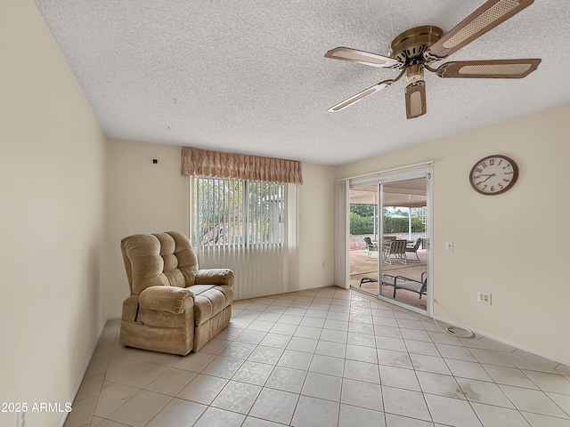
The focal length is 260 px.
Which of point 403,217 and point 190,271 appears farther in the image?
point 403,217

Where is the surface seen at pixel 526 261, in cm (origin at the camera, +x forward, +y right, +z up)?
(260, 240, -47)

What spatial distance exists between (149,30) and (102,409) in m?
2.43

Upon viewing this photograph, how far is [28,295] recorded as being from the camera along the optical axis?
4.03ft

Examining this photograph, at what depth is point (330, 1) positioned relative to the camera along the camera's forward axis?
126cm

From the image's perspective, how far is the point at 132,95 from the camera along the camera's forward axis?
2.24 meters

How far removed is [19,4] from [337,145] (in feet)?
10.5

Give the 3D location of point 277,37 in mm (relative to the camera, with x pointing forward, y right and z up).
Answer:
(1510, -44, 1013)

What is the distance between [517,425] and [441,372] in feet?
1.94

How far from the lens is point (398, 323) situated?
329 cm

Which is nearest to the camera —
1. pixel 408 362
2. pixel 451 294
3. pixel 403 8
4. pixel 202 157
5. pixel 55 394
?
pixel 403 8

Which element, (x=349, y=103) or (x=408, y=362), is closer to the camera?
(x=349, y=103)

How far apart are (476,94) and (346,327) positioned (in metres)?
2.71

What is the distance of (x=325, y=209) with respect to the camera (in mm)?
5094

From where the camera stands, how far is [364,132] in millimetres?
3143

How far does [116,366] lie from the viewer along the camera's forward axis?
2.33 metres

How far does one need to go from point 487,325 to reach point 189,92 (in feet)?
12.6

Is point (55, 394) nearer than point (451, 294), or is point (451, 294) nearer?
point (55, 394)

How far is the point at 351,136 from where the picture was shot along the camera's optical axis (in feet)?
10.8

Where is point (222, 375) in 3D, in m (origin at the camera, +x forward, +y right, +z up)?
(2.19, -0.52, -1.36)

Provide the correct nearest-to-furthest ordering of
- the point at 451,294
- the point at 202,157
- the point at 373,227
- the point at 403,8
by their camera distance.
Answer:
the point at 403,8, the point at 451,294, the point at 202,157, the point at 373,227

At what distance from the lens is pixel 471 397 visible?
1913 millimetres

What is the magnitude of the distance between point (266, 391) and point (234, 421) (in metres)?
0.34
